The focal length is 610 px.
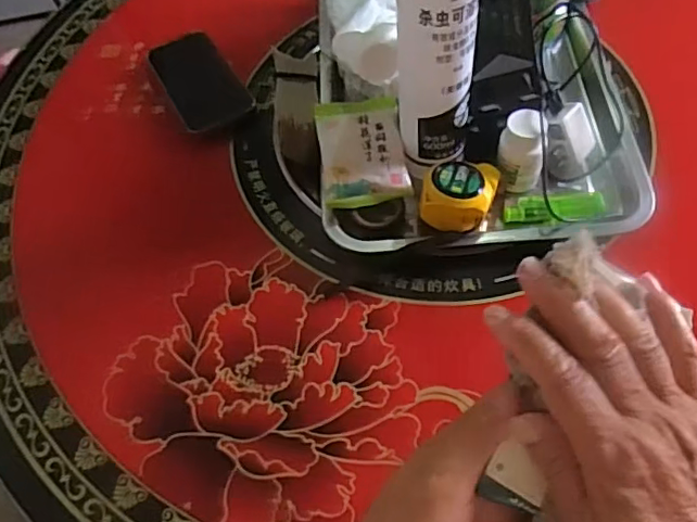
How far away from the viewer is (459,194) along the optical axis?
1.616ft

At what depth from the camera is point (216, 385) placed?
0.48 m

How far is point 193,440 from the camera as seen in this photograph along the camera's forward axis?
0.47 metres

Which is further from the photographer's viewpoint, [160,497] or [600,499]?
[160,497]

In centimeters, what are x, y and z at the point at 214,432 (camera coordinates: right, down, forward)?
(-10.1, 13.0, 47.0)

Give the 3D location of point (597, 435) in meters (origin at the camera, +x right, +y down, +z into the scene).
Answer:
(0.106, 0.074, 0.253)

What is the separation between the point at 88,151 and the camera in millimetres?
622

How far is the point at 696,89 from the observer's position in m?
0.62

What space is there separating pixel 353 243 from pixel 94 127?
0.31 meters

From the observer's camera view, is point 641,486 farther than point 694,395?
No

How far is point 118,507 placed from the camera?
1.466ft

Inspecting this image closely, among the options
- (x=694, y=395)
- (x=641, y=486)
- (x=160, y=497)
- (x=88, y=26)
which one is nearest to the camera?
(x=641, y=486)

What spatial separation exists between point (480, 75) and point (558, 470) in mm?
363

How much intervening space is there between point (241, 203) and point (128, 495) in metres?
0.26

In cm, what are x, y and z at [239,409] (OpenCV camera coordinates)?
(-8.3, 11.4, 47.5)

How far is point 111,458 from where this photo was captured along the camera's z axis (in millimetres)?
463

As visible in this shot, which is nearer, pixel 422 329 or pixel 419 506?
pixel 419 506

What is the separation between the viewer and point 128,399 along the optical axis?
48.8 cm

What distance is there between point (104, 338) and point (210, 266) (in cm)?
10.2

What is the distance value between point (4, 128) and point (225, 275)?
1.006 feet

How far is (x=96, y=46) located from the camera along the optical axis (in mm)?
702

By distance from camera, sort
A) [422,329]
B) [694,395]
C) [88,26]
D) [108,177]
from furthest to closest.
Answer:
[88,26], [108,177], [422,329], [694,395]

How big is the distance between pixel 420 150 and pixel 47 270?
343 mm
